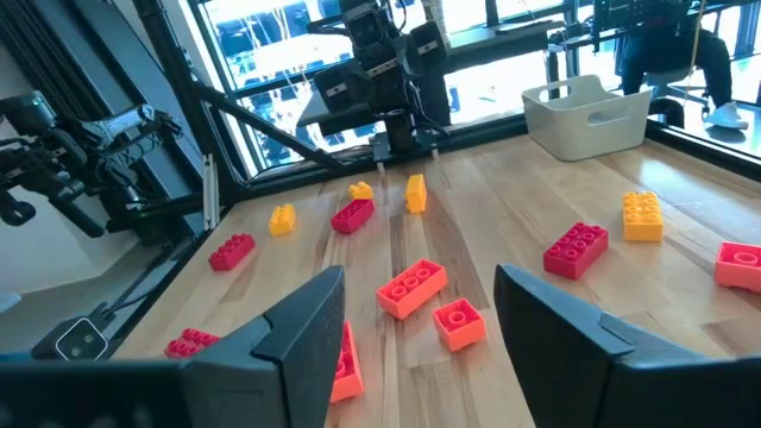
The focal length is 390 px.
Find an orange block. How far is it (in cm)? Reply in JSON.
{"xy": [413, 287], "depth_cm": 36.0}
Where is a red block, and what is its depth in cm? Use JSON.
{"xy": [579, 247], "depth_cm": 35.7}
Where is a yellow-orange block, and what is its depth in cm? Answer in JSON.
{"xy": [643, 220], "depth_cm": 37.1}
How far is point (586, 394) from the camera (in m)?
0.06
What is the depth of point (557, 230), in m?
0.42
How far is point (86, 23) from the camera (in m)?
1.70
